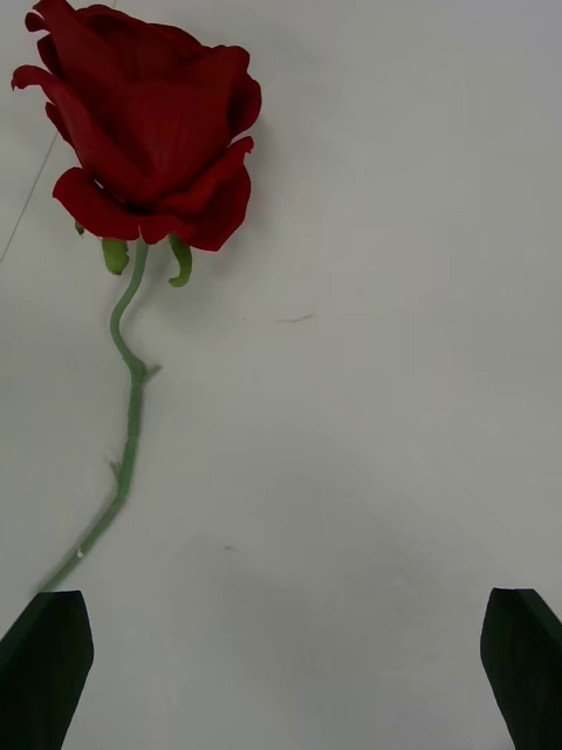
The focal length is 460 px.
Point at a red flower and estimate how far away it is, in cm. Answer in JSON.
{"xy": [152, 131], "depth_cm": 14.1}
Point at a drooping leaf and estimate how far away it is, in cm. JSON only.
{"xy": [116, 256], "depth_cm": 16.1}
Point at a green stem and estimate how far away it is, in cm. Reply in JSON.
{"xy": [139, 373], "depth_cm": 22.6}
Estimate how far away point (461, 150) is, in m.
0.194
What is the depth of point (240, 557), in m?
0.253
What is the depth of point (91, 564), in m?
0.259
